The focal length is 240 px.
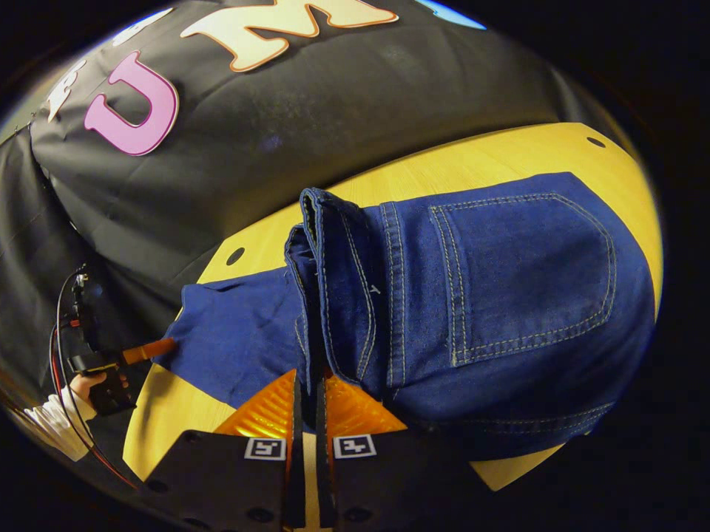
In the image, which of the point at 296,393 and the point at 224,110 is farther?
the point at 224,110

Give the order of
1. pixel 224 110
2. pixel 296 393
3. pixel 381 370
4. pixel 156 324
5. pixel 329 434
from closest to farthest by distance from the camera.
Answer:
1. pixel 329 434
2. pixel 296 393
3. pixel 381 370
4. pixel 224 110
5. pixel 156 324

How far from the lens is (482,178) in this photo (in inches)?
11.40

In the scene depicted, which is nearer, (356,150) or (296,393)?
(296,393)

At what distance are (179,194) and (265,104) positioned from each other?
33.1 cm

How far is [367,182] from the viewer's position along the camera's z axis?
0.423m

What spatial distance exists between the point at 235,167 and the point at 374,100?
322mm

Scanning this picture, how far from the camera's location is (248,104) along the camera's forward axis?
30.9 cm

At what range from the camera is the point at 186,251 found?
23.38 inches

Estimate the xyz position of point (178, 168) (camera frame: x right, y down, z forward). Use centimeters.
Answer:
(-38.5, -26.2, 38.8)

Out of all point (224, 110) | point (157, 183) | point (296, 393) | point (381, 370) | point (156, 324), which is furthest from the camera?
point (156, 324)

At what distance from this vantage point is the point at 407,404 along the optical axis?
0.118m

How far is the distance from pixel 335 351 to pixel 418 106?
460 mm

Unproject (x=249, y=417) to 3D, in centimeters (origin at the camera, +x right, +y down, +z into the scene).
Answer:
(-4.1, 7.4, 7.4)

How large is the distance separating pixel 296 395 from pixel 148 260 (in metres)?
0.795

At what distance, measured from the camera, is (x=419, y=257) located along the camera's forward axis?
0.525ft

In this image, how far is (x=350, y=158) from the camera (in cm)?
42.7

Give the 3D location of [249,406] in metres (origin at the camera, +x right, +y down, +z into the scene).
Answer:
(-0.045, 0.074, 0.084)

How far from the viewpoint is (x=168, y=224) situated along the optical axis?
20.02 inches

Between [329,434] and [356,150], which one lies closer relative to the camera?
[329,434]

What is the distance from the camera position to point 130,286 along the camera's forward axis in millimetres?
530

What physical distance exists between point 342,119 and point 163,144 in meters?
0.395

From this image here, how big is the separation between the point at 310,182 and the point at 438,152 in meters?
0.277
